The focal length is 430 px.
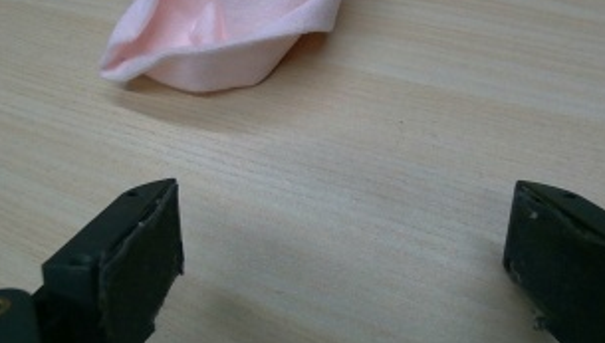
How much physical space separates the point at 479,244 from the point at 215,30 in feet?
0.344

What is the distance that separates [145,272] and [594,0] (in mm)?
164

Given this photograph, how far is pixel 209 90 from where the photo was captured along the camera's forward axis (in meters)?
0.142

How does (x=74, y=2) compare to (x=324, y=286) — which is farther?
(x=74, y=2)

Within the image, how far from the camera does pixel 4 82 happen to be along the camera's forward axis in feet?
0.544

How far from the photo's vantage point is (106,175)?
0.135 meters

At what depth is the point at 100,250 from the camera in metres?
0.064

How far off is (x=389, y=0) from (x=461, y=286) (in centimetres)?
10.8

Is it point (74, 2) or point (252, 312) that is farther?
point (74, 2)

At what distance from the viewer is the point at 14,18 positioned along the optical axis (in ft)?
0.615

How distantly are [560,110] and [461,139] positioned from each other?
31 millimetres

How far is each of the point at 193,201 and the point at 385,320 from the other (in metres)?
0.063

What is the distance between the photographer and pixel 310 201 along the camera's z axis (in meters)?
0.121

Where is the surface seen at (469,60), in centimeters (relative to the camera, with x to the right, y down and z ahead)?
(5.4, -3.6, 14.0)

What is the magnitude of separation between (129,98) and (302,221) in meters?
0.080

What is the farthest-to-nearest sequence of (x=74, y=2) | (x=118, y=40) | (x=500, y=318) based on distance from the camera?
(x=74, y=2), (x=118, y=40), (x=500, y=318)

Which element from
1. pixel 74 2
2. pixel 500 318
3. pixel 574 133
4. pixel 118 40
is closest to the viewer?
pixel 500 318

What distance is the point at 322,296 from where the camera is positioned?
10.7cm

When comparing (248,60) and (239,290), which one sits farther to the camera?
(248,60)

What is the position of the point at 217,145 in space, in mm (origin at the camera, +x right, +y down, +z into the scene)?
(-27, -8, 136)

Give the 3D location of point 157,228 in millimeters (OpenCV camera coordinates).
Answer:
(-27, 11, 80)

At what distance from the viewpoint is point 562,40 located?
13.9cm

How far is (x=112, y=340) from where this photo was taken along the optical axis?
0.209 ft
